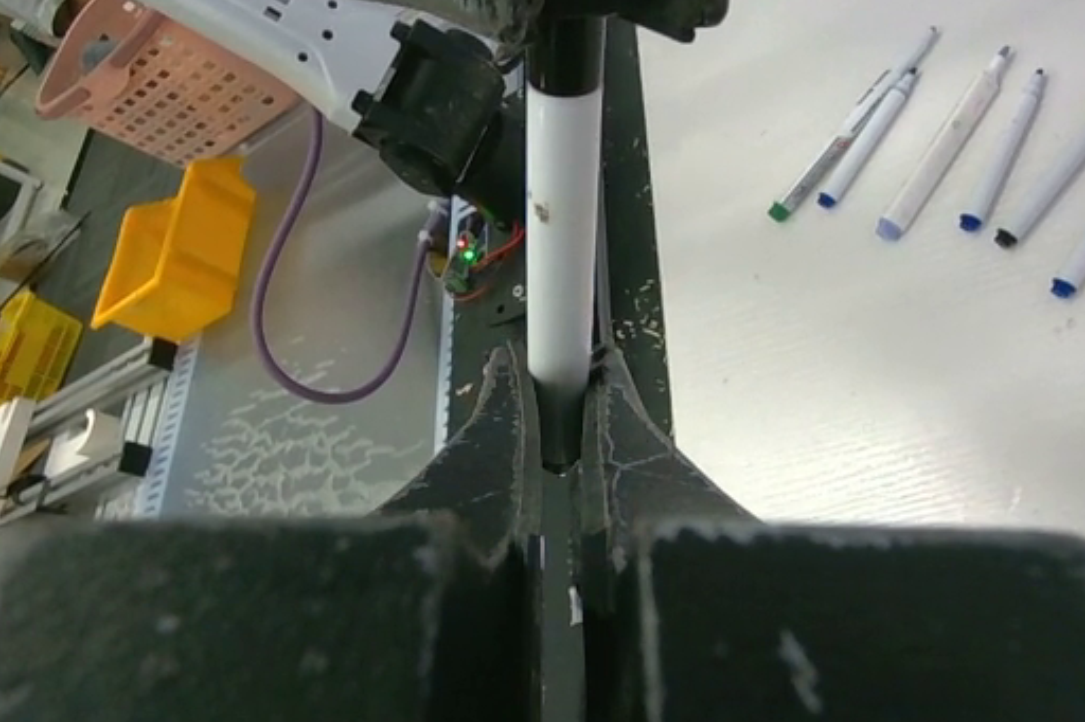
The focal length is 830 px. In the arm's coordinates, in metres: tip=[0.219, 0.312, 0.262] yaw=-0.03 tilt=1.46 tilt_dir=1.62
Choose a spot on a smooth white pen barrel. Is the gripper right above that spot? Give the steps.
Smooth white pen barrel: at (1075, 274)
Going straight down, the gripper lands at: (942, 580)
Gap right in the picture ≈ 0.080 m
Gap up in the picture ≈ 0.109 m
Picture right, in the arm's axes = (cos(yaw), sin(yaw)) = (cos(-0.03), sin(-0.03)) = (1.000, -0.030)
Picture up, in the arm's axes = (-sin(yaw), cos(yaw)) = (0.030, 1.000)
Move = gap right · picture right + gap up · picture up = 0.080 · (1.000, -0.030) + 0.109 · (0.030, 1.000) = (0.083, 0.107) m
Target = tip + move = (0.219, 0.312) + (0.083, 0.107) = (0.302, 0.419) m
Length of the move = √(0.083² + 0.107²) = 0.135 m
Lined up (within 0.02 m)? 0.135 ≥ 0.02, so no
